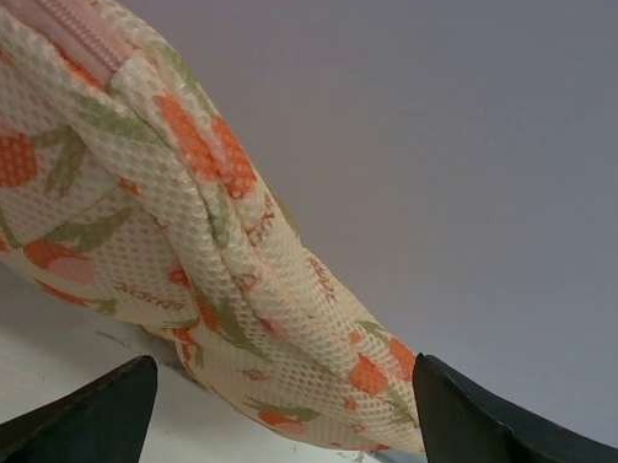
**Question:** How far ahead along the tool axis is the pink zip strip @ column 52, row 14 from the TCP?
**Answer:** About 0.028 meters

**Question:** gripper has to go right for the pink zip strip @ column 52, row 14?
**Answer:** No

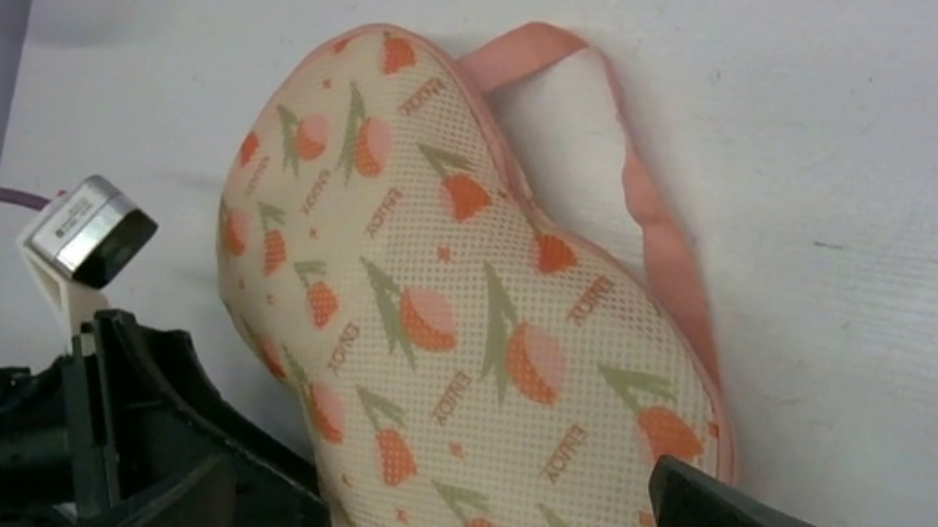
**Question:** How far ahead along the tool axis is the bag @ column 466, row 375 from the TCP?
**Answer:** About 0.087 meters

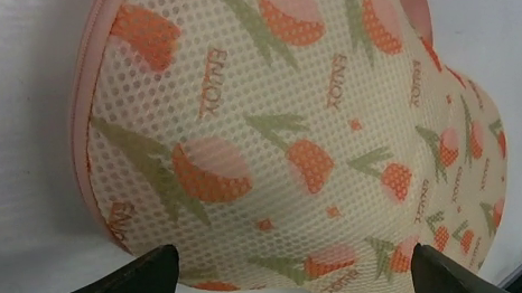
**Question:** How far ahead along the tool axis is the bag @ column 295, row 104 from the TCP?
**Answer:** About 0.050 meters

